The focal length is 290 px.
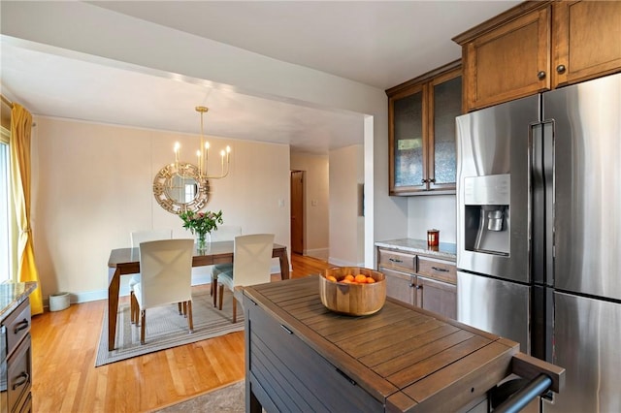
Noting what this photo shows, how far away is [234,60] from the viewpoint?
202cm

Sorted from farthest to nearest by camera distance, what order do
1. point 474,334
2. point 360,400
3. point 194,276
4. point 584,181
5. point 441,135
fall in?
point 194,276
point 441,135
point 584,181
point 474,334
point 360,400

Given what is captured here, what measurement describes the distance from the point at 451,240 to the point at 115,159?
4.30 metres

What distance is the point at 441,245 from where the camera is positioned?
2.65 m

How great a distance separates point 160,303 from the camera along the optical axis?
108 inches

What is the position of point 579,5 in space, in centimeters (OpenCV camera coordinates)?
(131, -98, 143)

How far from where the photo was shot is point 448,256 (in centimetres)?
219

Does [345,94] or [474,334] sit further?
[345,94]

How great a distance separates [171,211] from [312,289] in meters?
3.69

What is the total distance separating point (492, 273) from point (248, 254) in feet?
7.42

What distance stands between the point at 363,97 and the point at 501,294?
1.93 m

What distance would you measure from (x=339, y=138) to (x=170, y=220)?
2971 millimetres

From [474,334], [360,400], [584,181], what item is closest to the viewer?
[360,400]

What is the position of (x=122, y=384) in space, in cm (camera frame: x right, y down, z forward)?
(-134, 128, 210)

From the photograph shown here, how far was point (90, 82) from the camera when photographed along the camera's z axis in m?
2.58

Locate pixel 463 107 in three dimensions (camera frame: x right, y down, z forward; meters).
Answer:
(1.02, -0.66, 1.95)

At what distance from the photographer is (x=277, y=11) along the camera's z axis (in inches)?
64.6

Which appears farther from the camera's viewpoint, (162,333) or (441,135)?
(162,333)

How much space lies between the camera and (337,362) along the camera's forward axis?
0.78m

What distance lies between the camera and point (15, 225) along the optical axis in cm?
323

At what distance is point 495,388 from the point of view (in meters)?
0.82

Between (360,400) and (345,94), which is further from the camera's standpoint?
(345,94)

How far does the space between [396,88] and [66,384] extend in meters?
3.57
